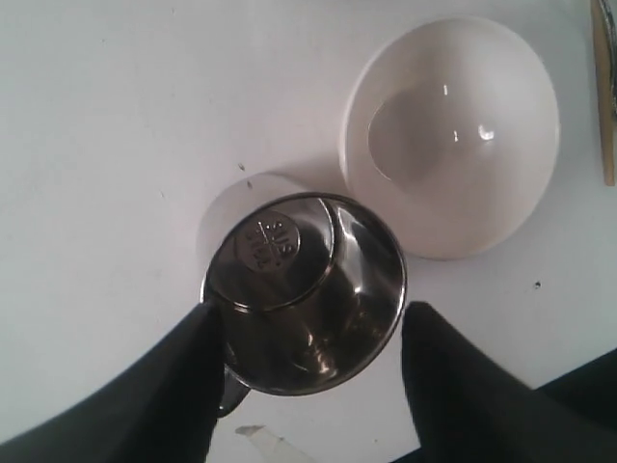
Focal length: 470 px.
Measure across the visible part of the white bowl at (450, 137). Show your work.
Physical size ≈ 11.3 cm
Edge pixels: (378, 54), (529, 213)
Size in the image = sqrt((529 - 378)^2 + (213 - 54)^2) = 219 px
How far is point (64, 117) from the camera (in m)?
0.219
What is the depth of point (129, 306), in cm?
23.7
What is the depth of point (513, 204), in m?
0.241
